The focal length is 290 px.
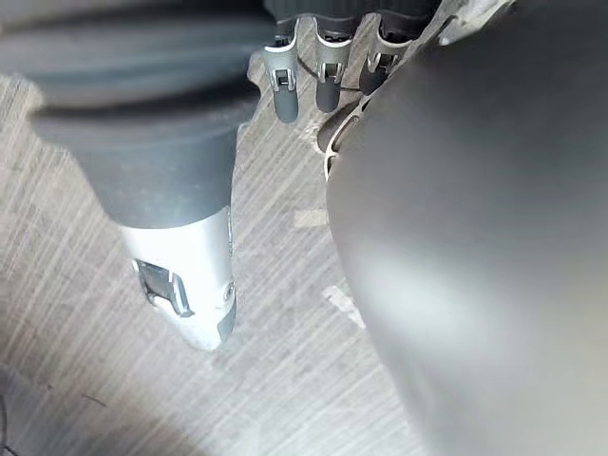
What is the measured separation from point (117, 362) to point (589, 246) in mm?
1034

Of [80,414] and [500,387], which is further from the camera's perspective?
[80,414]

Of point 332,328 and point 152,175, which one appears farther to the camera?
point 332,328

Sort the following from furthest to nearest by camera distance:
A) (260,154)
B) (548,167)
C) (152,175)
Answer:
(260,154) > (548,167) > (152,175)

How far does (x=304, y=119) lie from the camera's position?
58.3 centimetres

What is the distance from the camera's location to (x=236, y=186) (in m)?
0.65

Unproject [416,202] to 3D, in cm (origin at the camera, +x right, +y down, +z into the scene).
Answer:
(3.8, -1.1, 9.1)

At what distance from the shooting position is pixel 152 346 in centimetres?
80.6

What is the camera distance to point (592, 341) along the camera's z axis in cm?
6.0

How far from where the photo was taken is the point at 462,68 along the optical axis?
97mm

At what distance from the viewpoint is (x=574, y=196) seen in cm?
7.2

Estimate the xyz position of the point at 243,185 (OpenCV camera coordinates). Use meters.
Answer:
(-0.120, -0.120, 0.647)

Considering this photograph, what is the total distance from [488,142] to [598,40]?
0.03 metres

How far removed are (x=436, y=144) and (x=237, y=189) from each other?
0.59m

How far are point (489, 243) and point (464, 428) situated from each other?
4.6cm

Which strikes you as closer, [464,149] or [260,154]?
[464,149]

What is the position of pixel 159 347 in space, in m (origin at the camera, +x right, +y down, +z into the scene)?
(-0.385, 0.303, 0.805)

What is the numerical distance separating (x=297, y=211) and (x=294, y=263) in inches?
5.07

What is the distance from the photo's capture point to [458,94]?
0.304 ft

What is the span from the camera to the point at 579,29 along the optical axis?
0.07 m

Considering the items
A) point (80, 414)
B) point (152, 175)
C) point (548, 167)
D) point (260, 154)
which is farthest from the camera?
point (80, 414)

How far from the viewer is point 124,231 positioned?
2.07 inches
